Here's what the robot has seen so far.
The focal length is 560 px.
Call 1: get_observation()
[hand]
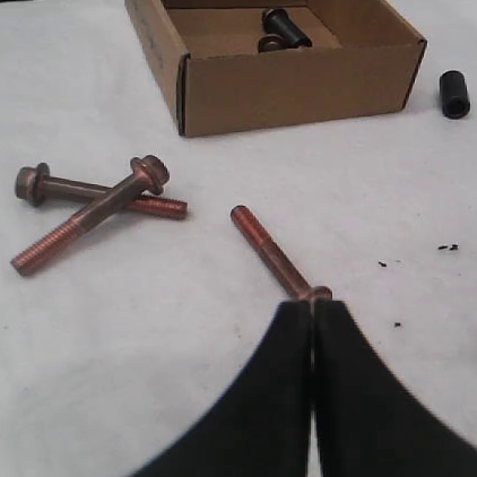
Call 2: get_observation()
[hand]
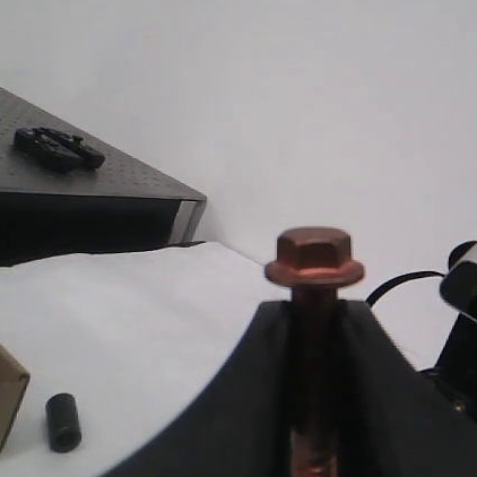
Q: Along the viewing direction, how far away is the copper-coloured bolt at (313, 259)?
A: 0.111 m
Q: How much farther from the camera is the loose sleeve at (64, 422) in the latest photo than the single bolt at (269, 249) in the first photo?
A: 0.093 m
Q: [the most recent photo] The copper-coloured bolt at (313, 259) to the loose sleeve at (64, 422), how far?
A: 0.299 m
